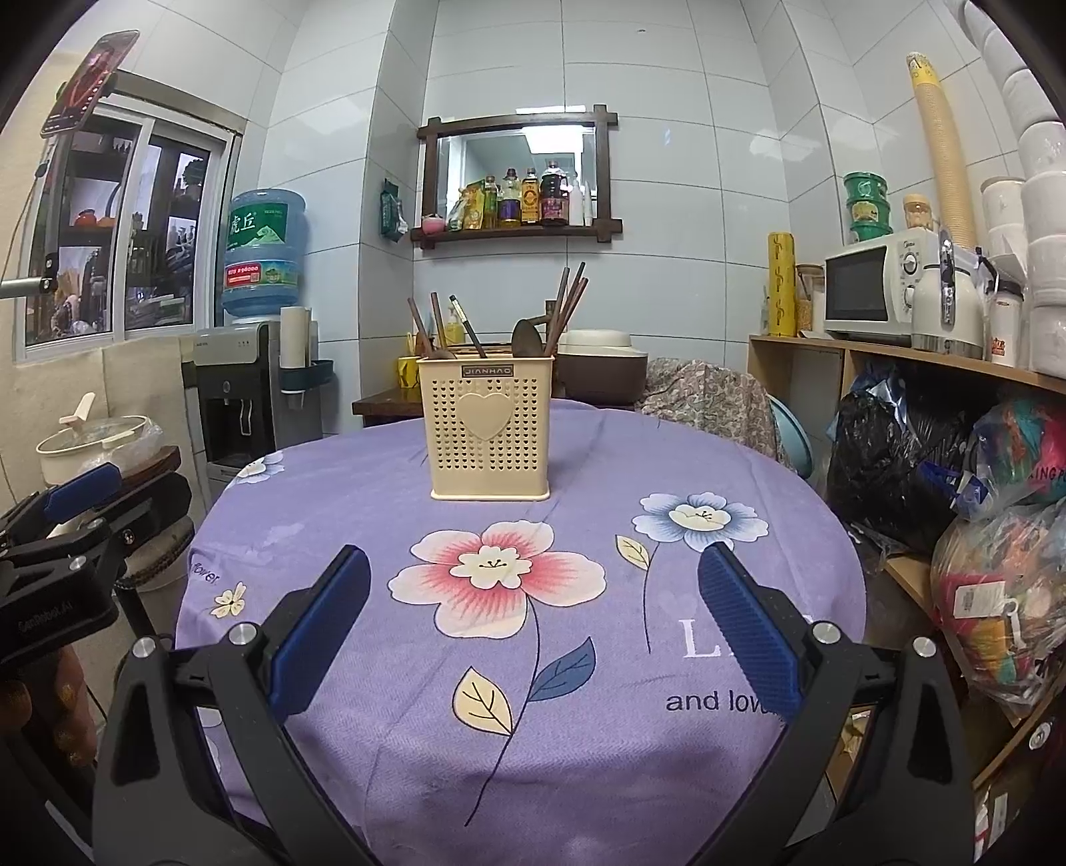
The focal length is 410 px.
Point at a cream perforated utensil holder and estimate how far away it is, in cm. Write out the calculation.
Pixel: (486, 407)
Opposite edges: (426, 428), (547, 428)
Size in the image = 547 − 426 = 121 px
Real size ≈ 13.0 cm
Depth = focal length × real size / size in the image = 410 × 13.0 / 121 = 44.0 cm
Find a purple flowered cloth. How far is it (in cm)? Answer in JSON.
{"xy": [534, 693], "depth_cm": 18.9}
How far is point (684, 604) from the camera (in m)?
0.26
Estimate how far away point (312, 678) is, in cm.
6.8
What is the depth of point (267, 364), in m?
0.93
